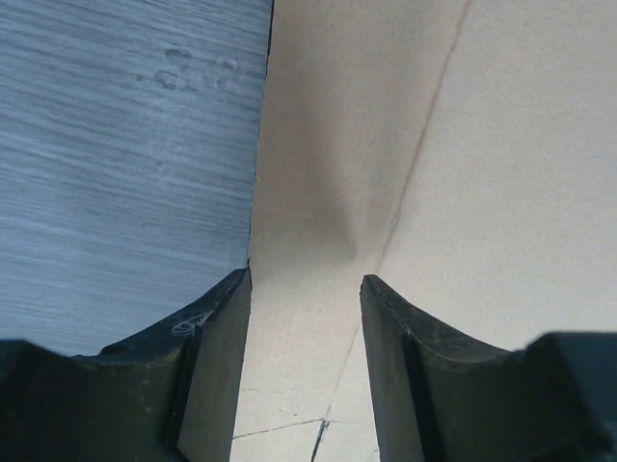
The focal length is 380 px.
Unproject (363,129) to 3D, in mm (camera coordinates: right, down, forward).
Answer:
(20, -37, 136)

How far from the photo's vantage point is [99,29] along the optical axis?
11.5 cm

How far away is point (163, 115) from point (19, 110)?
4.9 cm

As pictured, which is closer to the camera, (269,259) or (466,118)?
(466,118)

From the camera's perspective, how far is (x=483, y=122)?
0.442 feet

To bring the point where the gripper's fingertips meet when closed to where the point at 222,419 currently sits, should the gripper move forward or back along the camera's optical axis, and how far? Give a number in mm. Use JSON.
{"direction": "back", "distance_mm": 50}

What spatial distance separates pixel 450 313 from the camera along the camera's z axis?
0.187m

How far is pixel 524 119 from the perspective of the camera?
0.134 m

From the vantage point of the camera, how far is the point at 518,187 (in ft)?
0.489

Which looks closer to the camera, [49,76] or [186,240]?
[49,76]

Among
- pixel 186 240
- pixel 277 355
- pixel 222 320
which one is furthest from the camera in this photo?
pixel 277 355

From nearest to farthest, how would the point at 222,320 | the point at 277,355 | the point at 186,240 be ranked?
the point at 222,320, the point at 186,240, the point at 277,355

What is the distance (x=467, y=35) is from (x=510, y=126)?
0.037 metres

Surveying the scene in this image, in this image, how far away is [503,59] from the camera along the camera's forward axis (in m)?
0.123

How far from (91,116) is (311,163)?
0.259 ft

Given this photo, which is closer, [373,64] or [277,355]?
[373,64]

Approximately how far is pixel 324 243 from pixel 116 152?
8.8 centimetres

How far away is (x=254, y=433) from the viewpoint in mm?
245

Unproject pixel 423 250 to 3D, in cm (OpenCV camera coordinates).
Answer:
(5.0, 0.8, 16.6)

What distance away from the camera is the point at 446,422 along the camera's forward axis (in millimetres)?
61

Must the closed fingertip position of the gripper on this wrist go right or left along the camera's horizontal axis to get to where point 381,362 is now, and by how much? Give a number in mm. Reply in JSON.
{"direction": "right", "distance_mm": 23}

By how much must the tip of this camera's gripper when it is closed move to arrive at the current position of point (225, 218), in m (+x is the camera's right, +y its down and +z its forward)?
(-0.032, -0.023, 0.005)

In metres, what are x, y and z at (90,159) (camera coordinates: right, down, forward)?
(-0.081, -0.027, 0.139)

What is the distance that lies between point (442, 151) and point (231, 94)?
0.258 ft

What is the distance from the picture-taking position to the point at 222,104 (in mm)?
129

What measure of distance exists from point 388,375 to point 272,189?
0.082m

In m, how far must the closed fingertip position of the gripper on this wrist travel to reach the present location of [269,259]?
0.023
